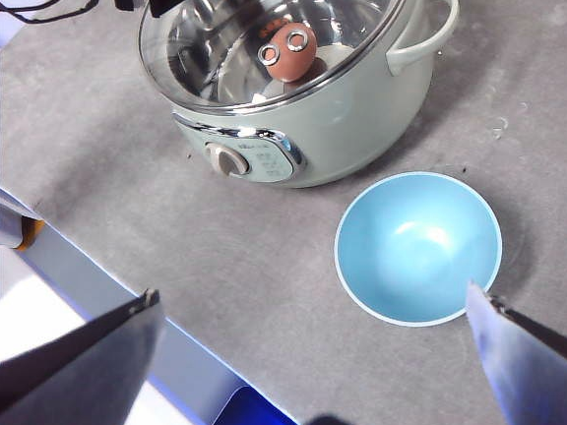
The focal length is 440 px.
Operator: Can you estimate how wide the brown egg actually is?
A) 15mm
B) 23mm
C) 36mm
D) 55mm
Robot: D
Operator: what is distance of the steamer to the camera
A) 159mm
B) 76mm
C) 36mm
D) 332mm
Robot: D
Operator: what is distance of the plate to the camera
A) 374mm
B) 184mm
C) 761mm
Robot: A
